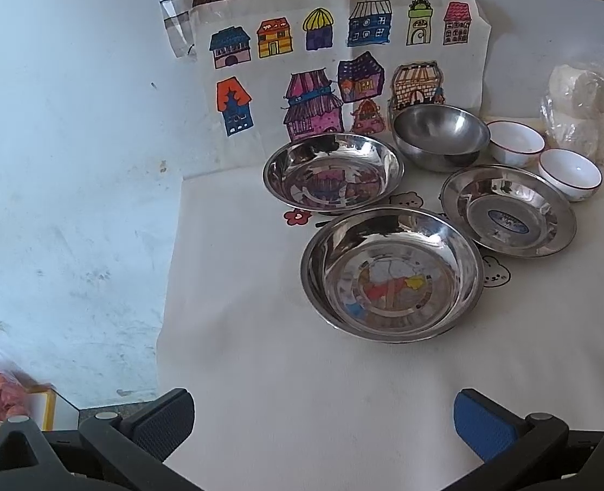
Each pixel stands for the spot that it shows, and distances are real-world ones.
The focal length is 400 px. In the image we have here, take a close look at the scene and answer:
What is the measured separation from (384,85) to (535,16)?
26.0 centimetres

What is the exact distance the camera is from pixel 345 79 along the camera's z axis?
1.673 feet

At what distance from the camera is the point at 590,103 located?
0.43 m

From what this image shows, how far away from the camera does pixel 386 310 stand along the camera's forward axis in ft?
1.19

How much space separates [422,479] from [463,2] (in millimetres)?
543

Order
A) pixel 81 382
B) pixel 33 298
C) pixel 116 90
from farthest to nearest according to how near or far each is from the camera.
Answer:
pixel 81 382, pixel 33 298, pixel 116 90

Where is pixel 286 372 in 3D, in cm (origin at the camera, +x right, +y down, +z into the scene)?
(-1.5, 11.0, 34.2)

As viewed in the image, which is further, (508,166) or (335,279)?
(508,166)

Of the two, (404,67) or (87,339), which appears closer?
(404,67)

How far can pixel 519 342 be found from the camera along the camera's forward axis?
324mm

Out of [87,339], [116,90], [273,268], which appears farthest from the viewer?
[87,339]

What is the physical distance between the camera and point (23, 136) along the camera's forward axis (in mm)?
487

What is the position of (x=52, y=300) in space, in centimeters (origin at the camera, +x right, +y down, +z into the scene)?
(-51.6, 9.9, 71.8)

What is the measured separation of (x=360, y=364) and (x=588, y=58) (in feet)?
1.79

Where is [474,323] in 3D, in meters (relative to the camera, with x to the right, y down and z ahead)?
(0.159, 0.070, 0.347)

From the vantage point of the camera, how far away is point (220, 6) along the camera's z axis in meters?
0.42

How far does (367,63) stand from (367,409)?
16.60 inches

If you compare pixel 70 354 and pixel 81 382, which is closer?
pixel 70 354

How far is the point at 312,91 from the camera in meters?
0.52

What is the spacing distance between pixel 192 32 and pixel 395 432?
1.587 feet

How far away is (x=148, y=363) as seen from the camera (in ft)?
2.95

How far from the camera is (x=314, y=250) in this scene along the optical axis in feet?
1.30

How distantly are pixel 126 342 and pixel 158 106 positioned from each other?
0.56 m
